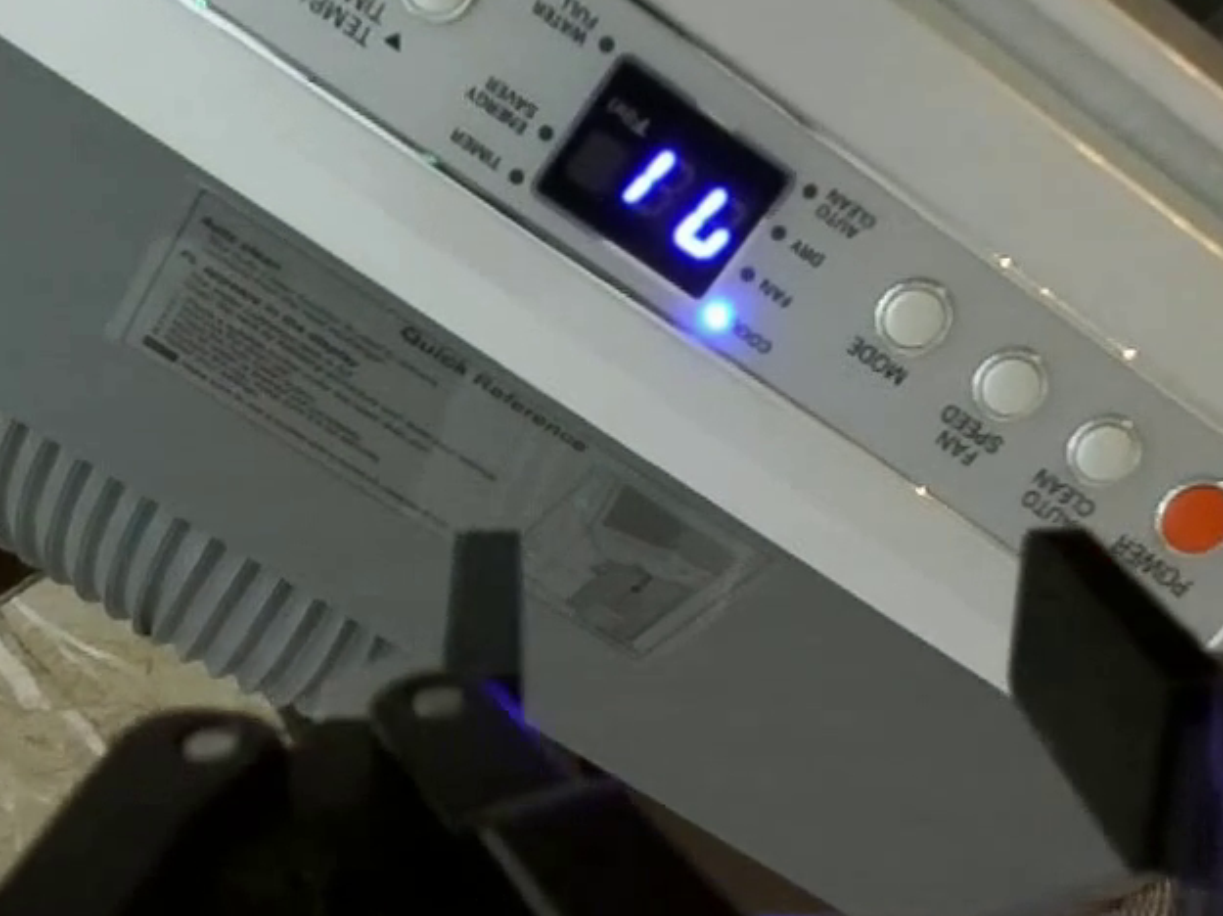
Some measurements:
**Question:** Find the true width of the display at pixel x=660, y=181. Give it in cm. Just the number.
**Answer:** 4

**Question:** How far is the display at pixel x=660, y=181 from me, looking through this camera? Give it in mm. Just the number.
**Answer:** 277

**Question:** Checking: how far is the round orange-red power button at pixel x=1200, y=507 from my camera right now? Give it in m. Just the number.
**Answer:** 0.30

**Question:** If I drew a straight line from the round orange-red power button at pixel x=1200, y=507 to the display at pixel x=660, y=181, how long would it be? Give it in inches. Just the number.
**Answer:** 5

